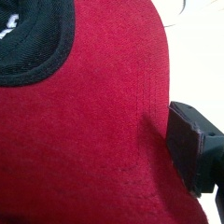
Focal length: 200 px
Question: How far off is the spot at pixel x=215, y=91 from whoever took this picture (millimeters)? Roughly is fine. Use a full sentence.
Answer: Seen from the camera, the spot at pixel x=215, y=91 lies at a depth of 164 mm.

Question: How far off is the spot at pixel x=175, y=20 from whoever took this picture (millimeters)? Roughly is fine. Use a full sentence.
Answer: Seen from the camera, the spot at pixel x=175, y=20 lies at a depth of 190 mm.

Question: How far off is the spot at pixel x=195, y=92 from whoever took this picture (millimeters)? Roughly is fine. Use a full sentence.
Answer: Seen from the camera, the spot at pixel x=195, y=92 lies at a depth of 156 mm.

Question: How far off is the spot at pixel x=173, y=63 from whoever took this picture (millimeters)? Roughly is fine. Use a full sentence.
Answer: Seen from the camera, the spot at pixel x=173, y=63 lies at a depth of 163 mm.

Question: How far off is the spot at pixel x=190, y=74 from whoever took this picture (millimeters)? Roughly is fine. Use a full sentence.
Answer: Seen from the camera, the spot at pixel x=190, y=74 lies at a depth of 164 mm.

